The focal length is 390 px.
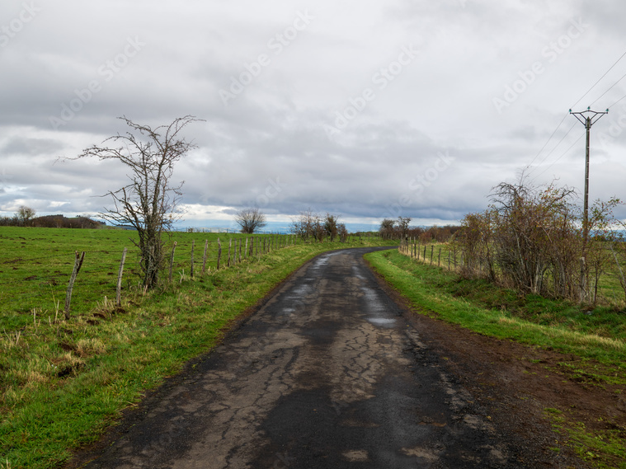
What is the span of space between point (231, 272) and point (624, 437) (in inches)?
684

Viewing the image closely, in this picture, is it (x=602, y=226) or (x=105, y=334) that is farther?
(x=602, y=226)

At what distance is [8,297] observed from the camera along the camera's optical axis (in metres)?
14.1

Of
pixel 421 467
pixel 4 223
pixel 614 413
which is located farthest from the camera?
pixel 4 223

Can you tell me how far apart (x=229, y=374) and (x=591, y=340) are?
28.8 feet

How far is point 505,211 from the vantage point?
54.6ft

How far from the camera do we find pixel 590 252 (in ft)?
43.0

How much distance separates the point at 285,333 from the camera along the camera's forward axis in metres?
10.2

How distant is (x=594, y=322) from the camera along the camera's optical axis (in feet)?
38.8

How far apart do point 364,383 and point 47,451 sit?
4.60 meters

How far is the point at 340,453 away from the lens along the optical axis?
4569 mm

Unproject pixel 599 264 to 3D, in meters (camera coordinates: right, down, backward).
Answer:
(9.24, 0.99, -12.53)

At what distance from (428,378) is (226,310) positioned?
724cm

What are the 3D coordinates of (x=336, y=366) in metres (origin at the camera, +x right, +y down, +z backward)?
(0.47, 2.61, -7.76)

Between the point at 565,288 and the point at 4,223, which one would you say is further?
the point at 4,223

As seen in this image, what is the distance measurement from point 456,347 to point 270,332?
15.3ft

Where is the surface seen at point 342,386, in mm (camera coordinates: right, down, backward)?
(508, 2603, -6731)

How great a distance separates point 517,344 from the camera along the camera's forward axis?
385 inches

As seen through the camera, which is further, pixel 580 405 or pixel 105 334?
pixel 105 334

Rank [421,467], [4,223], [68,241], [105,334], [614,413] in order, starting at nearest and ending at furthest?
[421,467] < [614,413] < [105,334] < [68,241] < [4,223]

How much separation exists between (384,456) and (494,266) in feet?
52.5

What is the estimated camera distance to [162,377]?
7.03m

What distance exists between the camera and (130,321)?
10.9 meters
